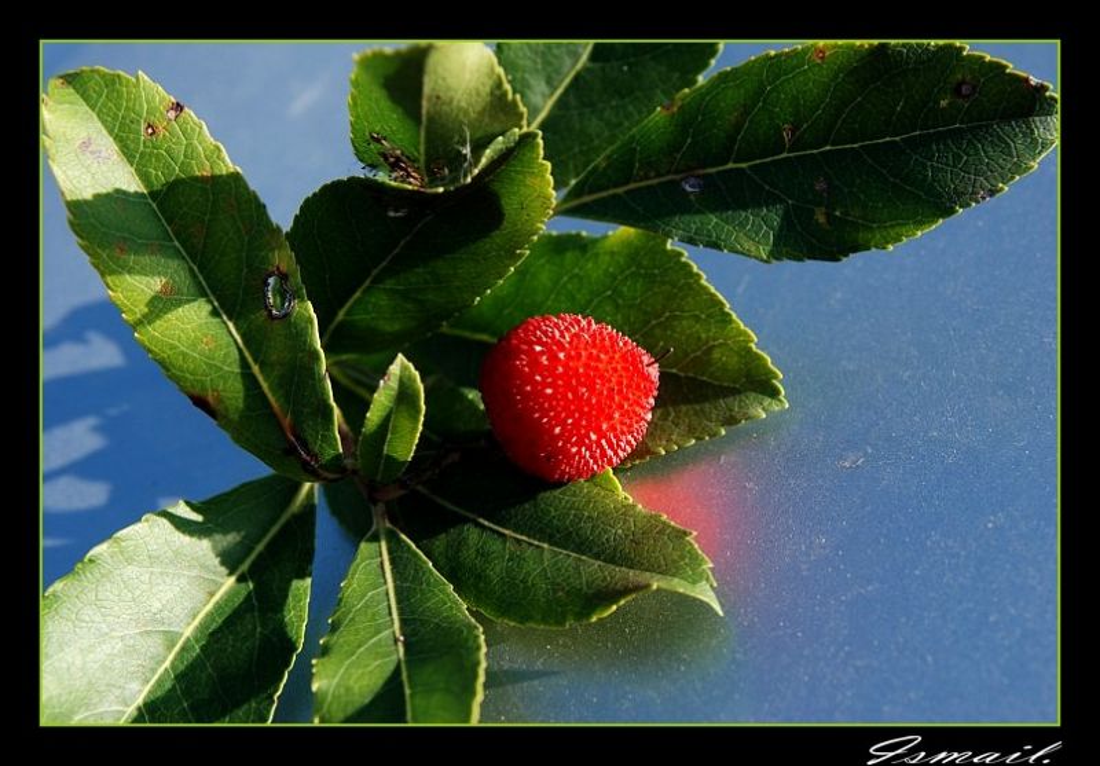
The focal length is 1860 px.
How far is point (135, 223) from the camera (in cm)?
19.9
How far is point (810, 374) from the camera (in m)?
0.237
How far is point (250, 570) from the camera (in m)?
0.207
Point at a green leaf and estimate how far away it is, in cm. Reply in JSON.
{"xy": [824, 150], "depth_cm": 21.6}
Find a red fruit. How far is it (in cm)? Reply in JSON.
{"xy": [568, 395], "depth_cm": 20.1}
